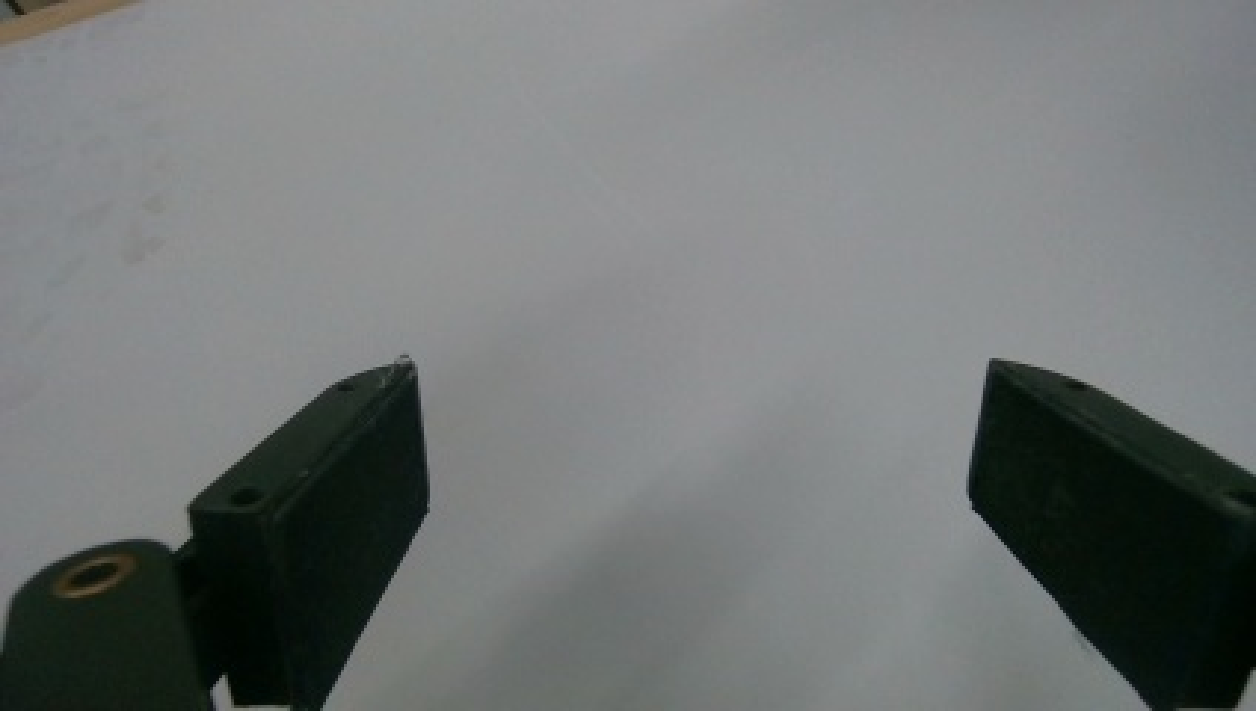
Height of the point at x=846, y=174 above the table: 0 millimeters
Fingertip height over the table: 42 millimeters
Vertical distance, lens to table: 139 millimeters
